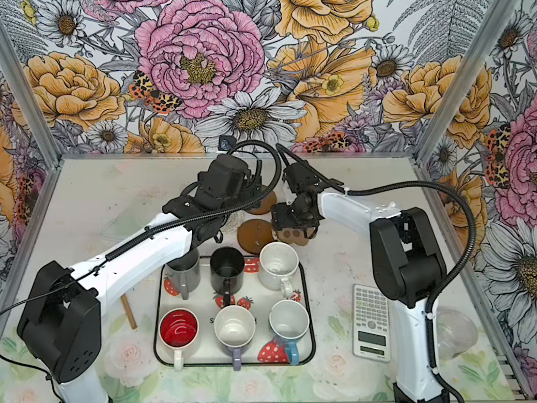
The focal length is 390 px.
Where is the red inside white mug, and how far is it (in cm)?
(178, 328), 86.0 cm
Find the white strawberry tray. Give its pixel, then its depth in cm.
(254, 322), 80.3 cm
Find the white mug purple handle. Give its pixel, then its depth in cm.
(234, 326), 87.8 cm
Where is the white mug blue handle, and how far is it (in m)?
(287, 318), 0.866 m
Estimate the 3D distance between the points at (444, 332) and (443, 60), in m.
0.696
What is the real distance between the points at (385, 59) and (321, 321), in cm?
70.2
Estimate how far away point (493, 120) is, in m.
0.972
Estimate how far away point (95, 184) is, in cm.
116.7
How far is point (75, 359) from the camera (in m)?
0.466
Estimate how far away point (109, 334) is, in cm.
87.6
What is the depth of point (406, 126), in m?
1.214
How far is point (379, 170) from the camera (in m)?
1.239
